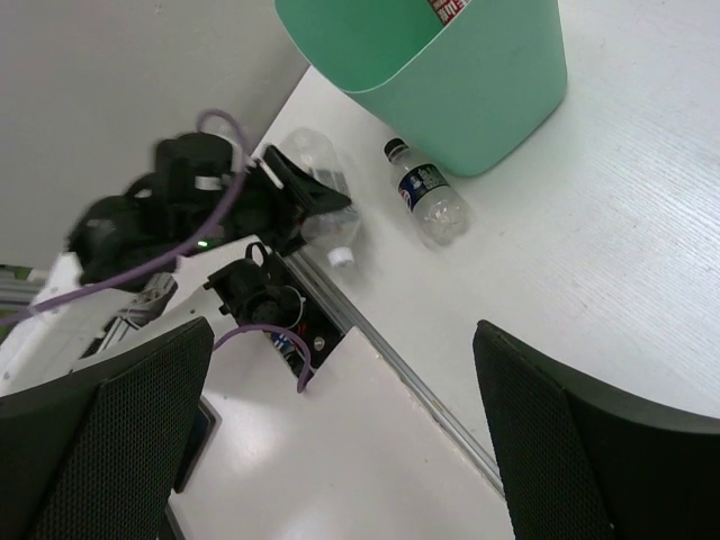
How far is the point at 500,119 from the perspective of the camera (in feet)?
1.498

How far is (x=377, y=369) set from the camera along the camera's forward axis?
589 mm

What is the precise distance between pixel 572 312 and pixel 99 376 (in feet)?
1.579

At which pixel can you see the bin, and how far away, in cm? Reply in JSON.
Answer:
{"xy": [483, 91], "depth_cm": 40.2}

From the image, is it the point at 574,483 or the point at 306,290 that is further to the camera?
the point at 306,290

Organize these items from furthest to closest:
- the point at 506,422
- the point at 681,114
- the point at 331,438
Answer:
the point at 331,438, the point at 681,114, the point at 506,422

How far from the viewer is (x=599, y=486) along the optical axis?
0.232 feet

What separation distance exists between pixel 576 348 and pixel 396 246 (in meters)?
0.256

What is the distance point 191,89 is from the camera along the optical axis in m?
0.693

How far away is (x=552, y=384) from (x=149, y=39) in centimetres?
71.1

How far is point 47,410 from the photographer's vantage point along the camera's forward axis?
74 mm

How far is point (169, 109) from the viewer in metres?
0.693

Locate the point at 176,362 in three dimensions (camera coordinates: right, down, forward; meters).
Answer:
(-0.051, 0.024, 0.121)

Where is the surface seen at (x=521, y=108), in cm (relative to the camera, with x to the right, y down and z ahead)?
(17.0, -17.7, 46.1)

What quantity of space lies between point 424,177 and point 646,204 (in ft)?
0.786

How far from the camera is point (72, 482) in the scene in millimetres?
79

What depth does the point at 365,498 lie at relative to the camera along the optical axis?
1.879 ft

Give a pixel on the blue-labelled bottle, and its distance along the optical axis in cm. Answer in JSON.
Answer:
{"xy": [428, 197], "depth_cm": 53.1}

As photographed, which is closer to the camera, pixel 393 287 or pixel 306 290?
pixel 393 287
